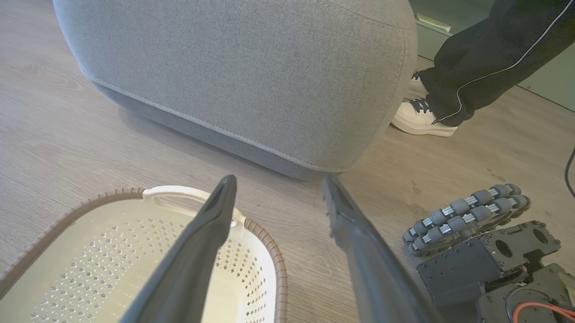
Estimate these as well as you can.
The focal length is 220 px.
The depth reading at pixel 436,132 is 753 mm.
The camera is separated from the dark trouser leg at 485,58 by 549 mm.
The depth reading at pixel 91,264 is 237 mm.
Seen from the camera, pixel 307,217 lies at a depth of 435 mm.
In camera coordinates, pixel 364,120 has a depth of 298 mm.
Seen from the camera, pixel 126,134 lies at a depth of 468 mm.
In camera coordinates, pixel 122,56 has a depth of 331 mm.
